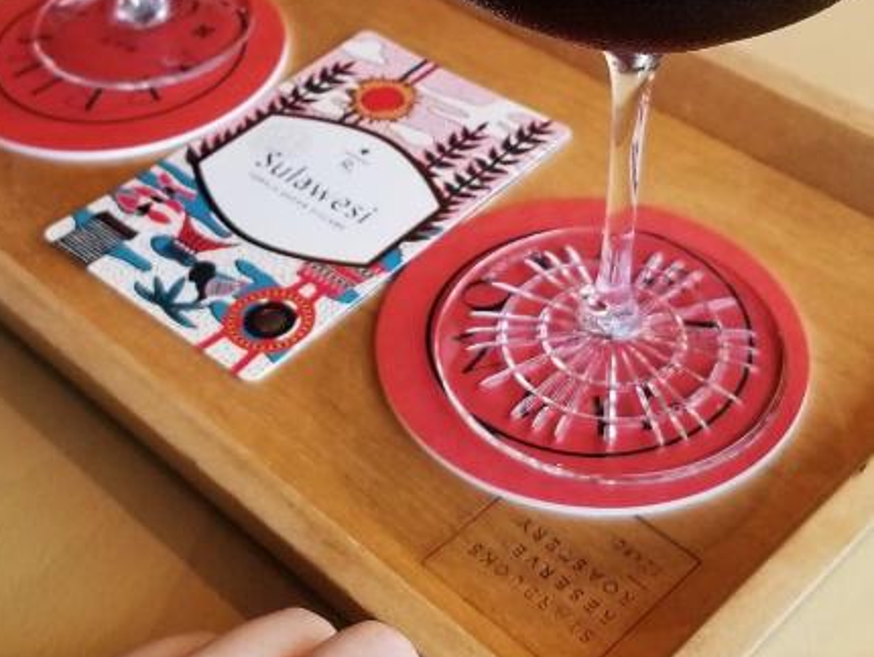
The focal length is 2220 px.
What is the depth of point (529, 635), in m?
0.440
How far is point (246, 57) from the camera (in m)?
0.591
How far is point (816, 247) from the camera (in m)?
0.521
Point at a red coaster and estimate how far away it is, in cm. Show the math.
Pixel: (568, 387)
Edges: (377, 338), (803, 383)
Size in the image = √((803 - 377)² + (383 - 338)²) = 428 px
Real size ≈ 9.5 cm
Depth = focal length × real size / size in the image = 2220 × 9.5 / 428 = 49.3 cm
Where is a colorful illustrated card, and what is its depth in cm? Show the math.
Pixel: (305, 202)
Edges: (114, 287), (521, 104)
Size in the image = √((521 - 114)² + (287 - 104)²) = 446 px
Real size ≈ 10.8 cm
Depth = focal length × real size / size in the image = 2220 × 10.8 / 446 = 53.8 cm
